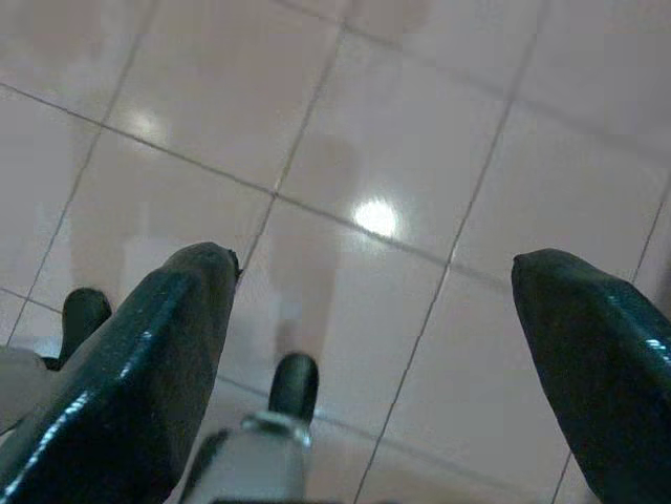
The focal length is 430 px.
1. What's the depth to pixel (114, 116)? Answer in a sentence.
The camera depth at pixel (114, 116) is 65.5 cm.
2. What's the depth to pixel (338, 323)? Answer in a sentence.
The camera depth at pixel (338, 323) is 65.5 cm.
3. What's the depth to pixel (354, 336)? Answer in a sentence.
The camera depth at pixel (354, 336) is 65.5 cm.
